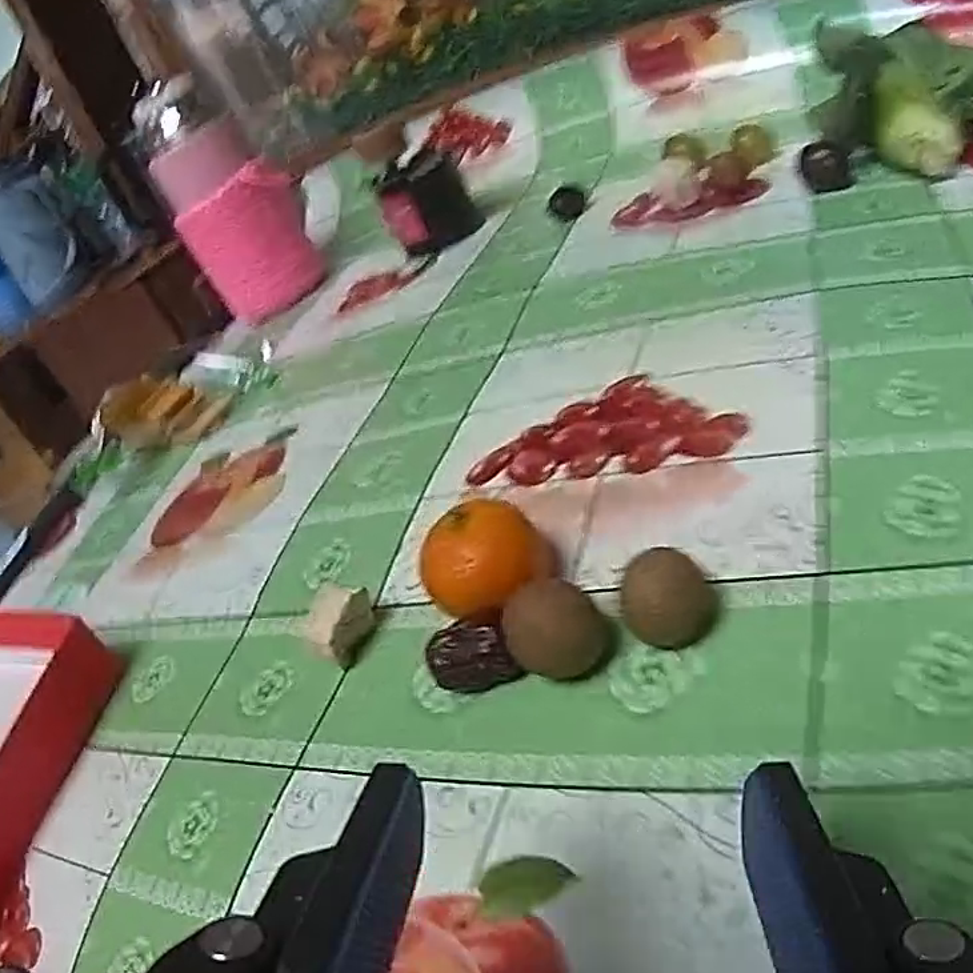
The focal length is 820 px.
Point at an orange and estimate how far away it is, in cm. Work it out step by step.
Position in the image: (479, 552)
Edge pixels: (429, 593), (526, 518)
Apparent size = √((526 − 429)² + (593 − 518)²) = 123 px
Physical size ≈ 3.2 cm
Distance from the camera = focal length × physical size / apparent size = 820 × 3.2 / 123 = 21.3 cm
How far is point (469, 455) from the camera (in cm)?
29.1
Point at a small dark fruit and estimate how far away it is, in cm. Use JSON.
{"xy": [471, 660], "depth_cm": 20.4}
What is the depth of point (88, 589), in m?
0.350
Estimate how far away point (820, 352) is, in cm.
25.8
